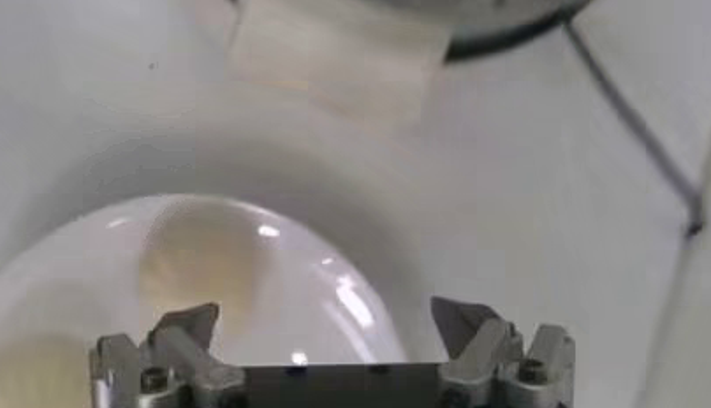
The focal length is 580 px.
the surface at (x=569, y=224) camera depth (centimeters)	46
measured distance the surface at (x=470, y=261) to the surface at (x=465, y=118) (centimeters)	11
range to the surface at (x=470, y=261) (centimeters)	44
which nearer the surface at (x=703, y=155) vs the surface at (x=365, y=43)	surface at (x=365, y=43)
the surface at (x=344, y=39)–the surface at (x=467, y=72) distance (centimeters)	24
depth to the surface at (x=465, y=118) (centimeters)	45
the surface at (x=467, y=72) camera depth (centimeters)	45
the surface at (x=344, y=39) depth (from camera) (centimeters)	22
